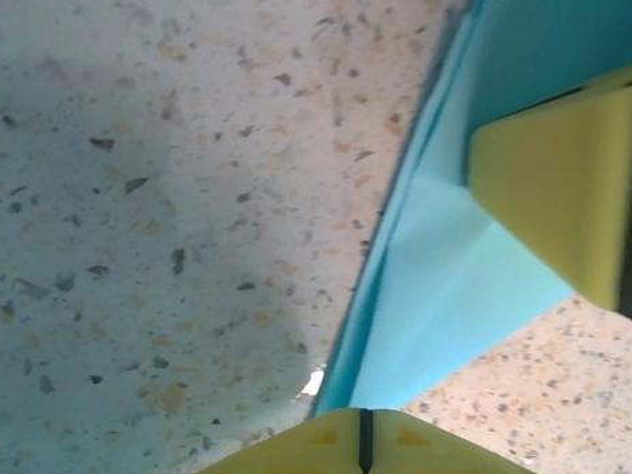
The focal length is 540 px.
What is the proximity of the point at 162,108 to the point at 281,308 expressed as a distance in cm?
4.0

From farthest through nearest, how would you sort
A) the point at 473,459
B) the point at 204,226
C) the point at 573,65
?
the point at 573,65 > the point at 204,226 > the point at 473,459

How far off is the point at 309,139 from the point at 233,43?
0.020 m

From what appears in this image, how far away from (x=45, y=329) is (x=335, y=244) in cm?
5.0

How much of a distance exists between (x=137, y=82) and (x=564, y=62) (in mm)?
90

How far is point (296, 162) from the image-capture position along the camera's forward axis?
96 millimetres

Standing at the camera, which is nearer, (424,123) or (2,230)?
(2,230)

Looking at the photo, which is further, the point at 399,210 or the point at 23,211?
the point at 399,210

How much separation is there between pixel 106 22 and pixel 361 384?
0.079 metres

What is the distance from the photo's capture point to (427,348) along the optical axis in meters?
0.115

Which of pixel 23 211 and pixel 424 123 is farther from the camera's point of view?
pixel 424 123

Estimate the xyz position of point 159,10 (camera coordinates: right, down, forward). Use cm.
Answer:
(-2.4, -3.5, 8.4)

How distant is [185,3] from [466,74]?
0.055 meters

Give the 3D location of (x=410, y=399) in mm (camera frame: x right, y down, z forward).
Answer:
(21, 36, 116)

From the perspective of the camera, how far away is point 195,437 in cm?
9.8

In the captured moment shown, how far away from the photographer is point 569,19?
11.4cm

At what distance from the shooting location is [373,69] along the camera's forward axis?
99 millimetres

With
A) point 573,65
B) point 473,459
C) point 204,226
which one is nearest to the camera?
point 473,459

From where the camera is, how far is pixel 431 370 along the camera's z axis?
0.117 m

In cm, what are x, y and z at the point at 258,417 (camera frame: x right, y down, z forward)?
(-1.1, 3.4, 10.2)

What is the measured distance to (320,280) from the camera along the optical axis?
0.335 feet

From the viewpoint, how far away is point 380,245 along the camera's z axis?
106 millimetres

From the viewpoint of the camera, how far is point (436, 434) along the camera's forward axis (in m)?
0.078
